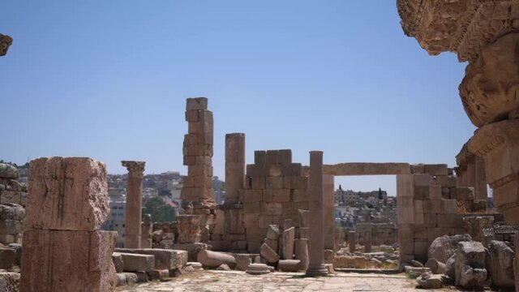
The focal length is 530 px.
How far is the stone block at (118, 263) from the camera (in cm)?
1030.5
